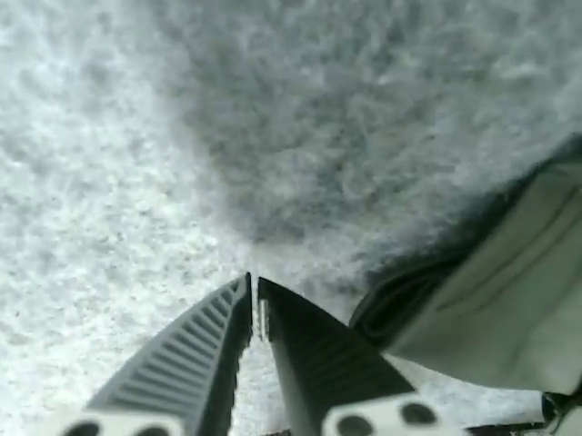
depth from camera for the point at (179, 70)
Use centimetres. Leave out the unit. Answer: 9.8
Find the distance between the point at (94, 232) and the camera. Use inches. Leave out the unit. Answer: 5.2
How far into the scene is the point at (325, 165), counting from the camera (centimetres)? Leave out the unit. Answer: 12.2
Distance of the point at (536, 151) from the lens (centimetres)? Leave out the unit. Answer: 12.5
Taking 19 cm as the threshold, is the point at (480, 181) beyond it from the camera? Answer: no
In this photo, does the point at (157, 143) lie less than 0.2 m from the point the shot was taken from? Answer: yes
